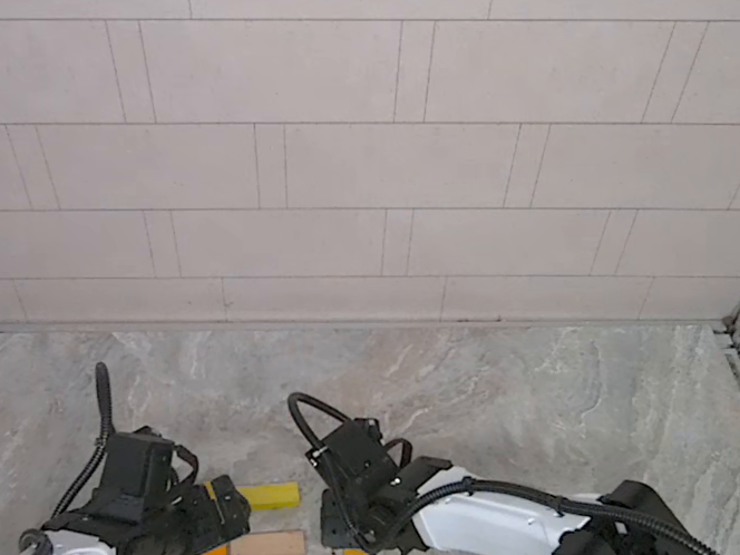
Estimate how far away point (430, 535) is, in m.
0.711
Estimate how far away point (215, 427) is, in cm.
110.8
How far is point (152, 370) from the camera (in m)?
1.177
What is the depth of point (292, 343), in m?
1.220
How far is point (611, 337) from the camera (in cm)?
122.2
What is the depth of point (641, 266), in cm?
120.0
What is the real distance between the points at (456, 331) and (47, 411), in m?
0.600
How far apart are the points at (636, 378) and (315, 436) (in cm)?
59.4
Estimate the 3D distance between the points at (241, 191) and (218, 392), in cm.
27.8
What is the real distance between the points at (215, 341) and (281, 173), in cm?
27.6
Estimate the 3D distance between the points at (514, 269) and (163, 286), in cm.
51.6
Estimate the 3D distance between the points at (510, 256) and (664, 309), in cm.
27.6
